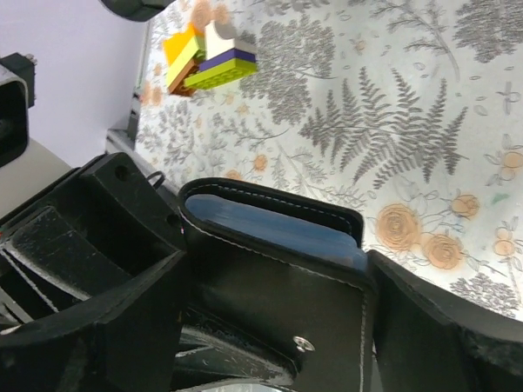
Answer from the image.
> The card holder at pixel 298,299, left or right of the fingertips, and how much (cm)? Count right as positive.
0.8
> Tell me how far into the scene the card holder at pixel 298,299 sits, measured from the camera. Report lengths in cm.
13.4
